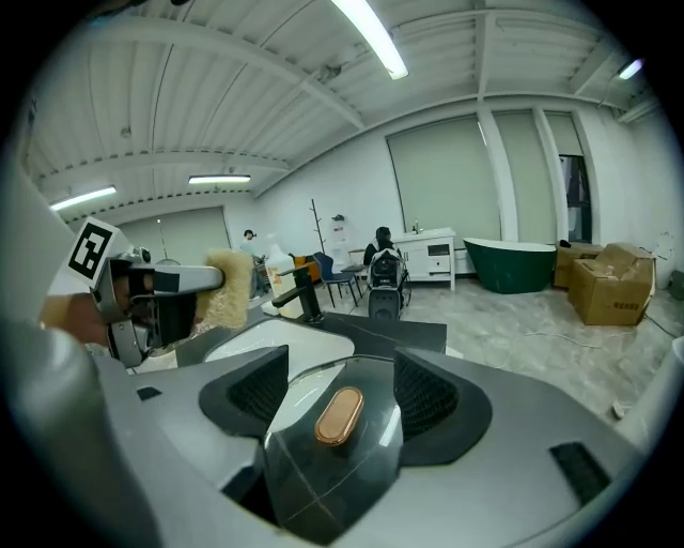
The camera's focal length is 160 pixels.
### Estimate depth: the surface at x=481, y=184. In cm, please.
182.5cm

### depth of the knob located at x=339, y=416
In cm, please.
14.6cm

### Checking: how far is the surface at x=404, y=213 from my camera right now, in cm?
261.2cm

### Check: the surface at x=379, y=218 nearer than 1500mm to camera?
no

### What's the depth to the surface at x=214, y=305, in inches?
6.1in

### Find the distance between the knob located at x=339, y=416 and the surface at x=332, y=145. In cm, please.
354.2cm

